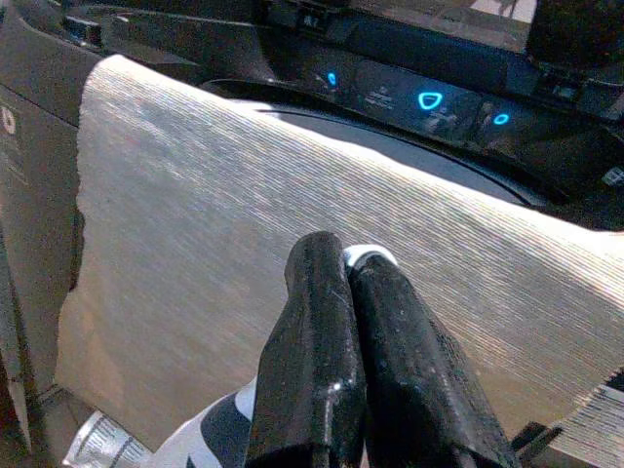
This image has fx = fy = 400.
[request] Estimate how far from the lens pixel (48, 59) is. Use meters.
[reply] 0.285 m from the camera.
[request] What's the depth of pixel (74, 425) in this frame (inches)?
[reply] I'd say 14.2 in.
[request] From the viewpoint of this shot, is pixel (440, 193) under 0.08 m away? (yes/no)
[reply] No
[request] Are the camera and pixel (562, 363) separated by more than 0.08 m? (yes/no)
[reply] Yes
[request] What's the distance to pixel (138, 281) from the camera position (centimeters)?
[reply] Roughly 26.9 cm from the viewpoint.
